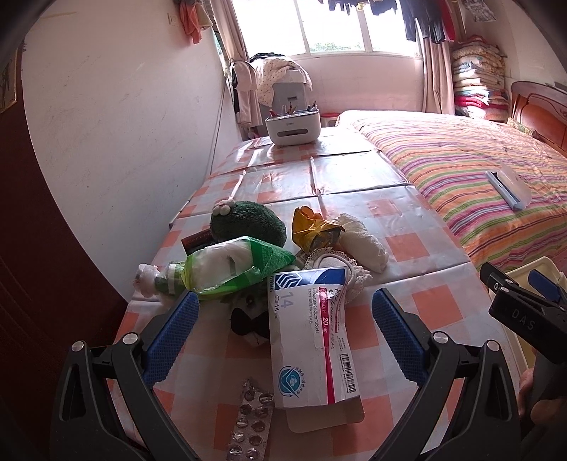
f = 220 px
Where along the depth axis is the surface at 239,346, counting from the camera? Give it in cm. Answer: 22.2 centimeters
Calculate the distance from the surface at 219,285 to the surface at 115,135. Give it in cm. Answer: 62.6 centimeters
Estimate the distance that separates the surface at 241,163 and the surface at 339,124. Give it in cm. Answer: 99.2 centimeters
Is the distance from the camera to the surface at 241,163 smaller than the distance from the camera to the surface at 115,135? Answer: no
How far into the scene is the surface at 219,285, counting from the camera? Give it in cm. Answer: 17.2 centimeters
What's the distance from my viewpoint to the surface at 147,74? Give it in cm. Answer: 54.1 centimeters
Of the surface at 339,124 and the surface at 253,121, which sits deeper in the scene? Answer: the surface at 253,121
